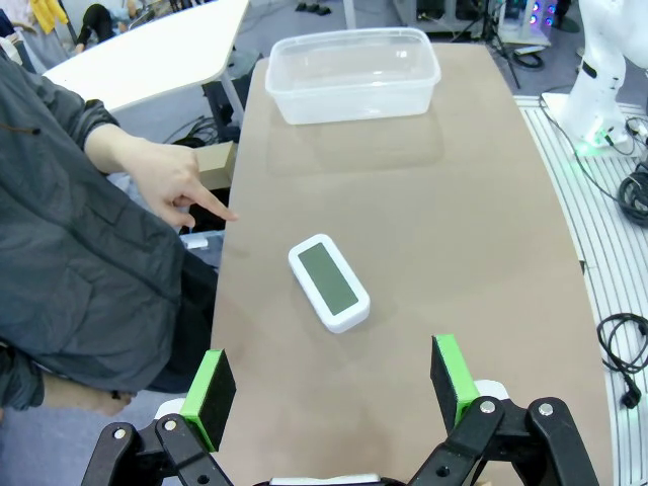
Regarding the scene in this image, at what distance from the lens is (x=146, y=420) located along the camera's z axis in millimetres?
1352

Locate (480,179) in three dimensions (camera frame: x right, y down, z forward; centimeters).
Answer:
(27.1, -12.2, 60.6)

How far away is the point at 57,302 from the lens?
0.41 m

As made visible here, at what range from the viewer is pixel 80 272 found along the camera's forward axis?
1.465ft

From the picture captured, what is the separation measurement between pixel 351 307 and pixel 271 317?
13.1 centimetres

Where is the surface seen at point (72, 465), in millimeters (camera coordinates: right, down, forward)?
(-1243, 1057, 1255)

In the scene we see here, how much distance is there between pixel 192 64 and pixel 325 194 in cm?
64.2

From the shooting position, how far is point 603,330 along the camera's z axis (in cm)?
56.4

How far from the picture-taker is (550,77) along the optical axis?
79.02 inches

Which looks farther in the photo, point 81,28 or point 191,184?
point 81,28

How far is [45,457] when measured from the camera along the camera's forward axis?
1272 mm

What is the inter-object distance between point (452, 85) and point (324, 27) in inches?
88.08

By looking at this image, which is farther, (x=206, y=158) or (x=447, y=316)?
(x=206, y=158)

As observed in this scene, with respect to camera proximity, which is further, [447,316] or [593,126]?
[593,126]

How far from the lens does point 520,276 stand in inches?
20.25

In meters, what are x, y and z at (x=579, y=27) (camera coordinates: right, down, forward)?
(2.271, -1.985, 2.311)

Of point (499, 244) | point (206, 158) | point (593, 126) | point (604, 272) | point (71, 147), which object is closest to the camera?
point (71, 147)

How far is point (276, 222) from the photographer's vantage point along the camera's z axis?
2.022 feet

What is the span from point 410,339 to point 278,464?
0.25 m

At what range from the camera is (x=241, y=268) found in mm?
584

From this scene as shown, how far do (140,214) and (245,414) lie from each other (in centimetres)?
38.1

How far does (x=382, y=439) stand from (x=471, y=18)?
2675 millimetres

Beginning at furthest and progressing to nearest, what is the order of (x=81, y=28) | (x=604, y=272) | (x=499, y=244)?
(x=81, y=28) > (x=604, y=272) > (x=499, y=244)
